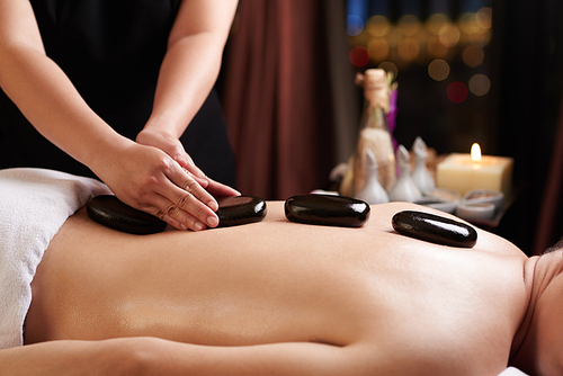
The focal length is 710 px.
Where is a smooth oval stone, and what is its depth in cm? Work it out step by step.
Pixel: (327, 211)
Edge pixels: (285, 207), (368, 213)
Size in the image = √((368 − 285)² + (213 − 207)²) = 83 px
Physical size ≈ 9.7 cm
Depth = focal length × physical size ÷ size in the image = 710 × 9.7 ÷ 83 = 83.0 cm
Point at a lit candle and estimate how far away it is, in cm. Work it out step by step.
Pixel: (475, 172)
Edge pixels: (436, 171), (511, 172)
Size in the image = √((511 − 436)² + (172 − 171)²) = 75 px
Physical size ≈ 14.0 cm
Depth = focal length × physical size ÷ size in the image = 710 × 14.0 ÷ 75 = 132.5 cm
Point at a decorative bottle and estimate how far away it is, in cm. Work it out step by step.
Pixel: (374, 132)
Edge pixels: (375, 69), (383, 187)
Size in the image = √((383 − 375)² + (187 − 69)²) = 118 px
Physical size ≈ 21.0 cm
Depth = focal length × physical size ÷ size in the image = 710 × 21.0 ÷ 118 = 126.4 cm
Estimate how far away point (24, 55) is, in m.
0.98
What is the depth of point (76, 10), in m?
1.13
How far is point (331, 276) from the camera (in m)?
0.74
